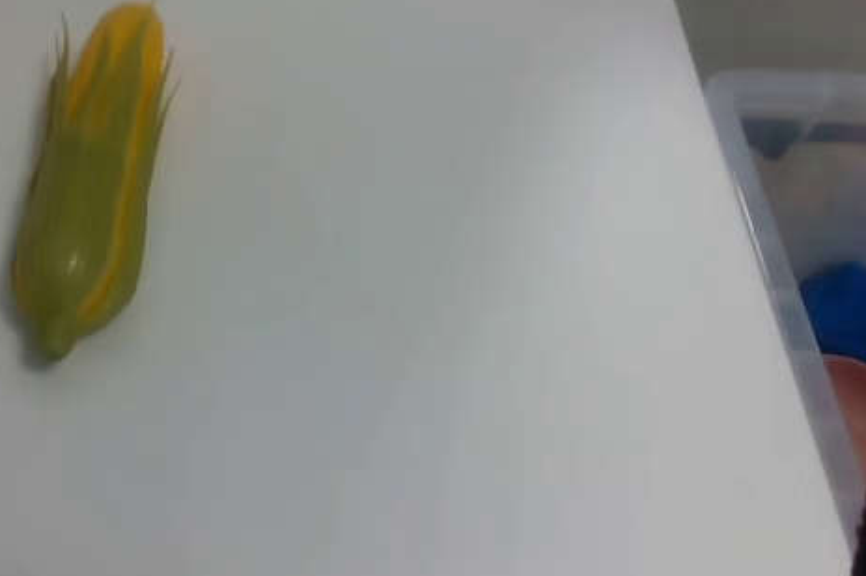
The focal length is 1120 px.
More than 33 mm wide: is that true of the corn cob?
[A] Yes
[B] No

A

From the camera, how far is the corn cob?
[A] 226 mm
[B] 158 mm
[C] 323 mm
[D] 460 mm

D

